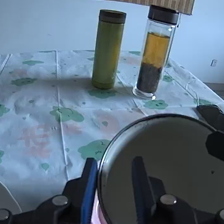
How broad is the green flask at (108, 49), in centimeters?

5.8 cm

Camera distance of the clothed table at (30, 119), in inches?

13.6 in

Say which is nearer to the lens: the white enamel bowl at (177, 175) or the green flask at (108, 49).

The white enamel bowl

